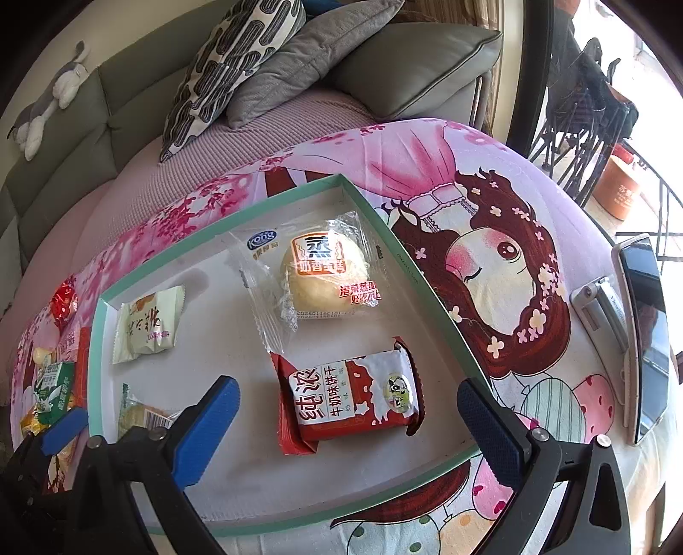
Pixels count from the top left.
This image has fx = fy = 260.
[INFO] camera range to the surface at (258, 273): 148 mm
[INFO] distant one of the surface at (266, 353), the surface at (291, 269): the surface at (266, 353)
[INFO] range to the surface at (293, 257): 142 mm
